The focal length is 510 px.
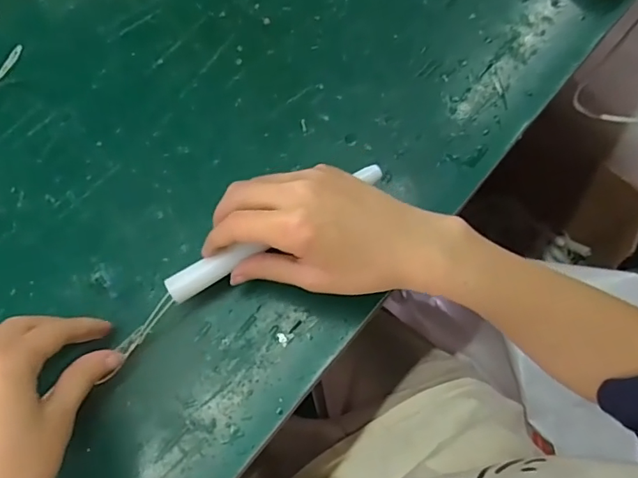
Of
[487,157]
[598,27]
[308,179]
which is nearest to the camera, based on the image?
[308,179]

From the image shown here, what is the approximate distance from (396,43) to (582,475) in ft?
1.04

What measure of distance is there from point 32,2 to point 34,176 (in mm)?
153

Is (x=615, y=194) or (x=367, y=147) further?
(x=615, y=194)

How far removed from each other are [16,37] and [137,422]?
313mm

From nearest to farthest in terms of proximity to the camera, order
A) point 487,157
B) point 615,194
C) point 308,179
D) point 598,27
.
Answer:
point 308,179 → point 487,157 → point 598,27 → point 615,194

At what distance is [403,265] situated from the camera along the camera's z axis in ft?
0.91

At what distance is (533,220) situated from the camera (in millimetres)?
1062

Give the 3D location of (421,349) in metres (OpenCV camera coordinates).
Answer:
(0.122, 0.132, 0.607)

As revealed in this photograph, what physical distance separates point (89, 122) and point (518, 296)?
1.058ft

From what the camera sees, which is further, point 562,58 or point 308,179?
point 562,58

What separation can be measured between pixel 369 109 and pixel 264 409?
0.722 ft

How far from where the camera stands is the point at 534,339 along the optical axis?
32.1cm

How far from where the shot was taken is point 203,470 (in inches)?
11.89

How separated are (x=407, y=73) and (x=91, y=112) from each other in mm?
237

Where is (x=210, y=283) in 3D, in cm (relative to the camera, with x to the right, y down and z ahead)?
(-6.6, 2.7, 30.8)

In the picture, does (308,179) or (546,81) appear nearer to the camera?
(308,179)

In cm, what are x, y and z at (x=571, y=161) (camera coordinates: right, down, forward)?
(44.2, -13.4, 91.3)

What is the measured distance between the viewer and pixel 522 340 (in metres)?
0.32

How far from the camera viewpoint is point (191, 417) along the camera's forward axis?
309 millimetres

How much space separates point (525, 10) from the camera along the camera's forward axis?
1.300 feet

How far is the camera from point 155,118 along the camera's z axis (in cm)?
37.7

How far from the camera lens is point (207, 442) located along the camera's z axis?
306 mm
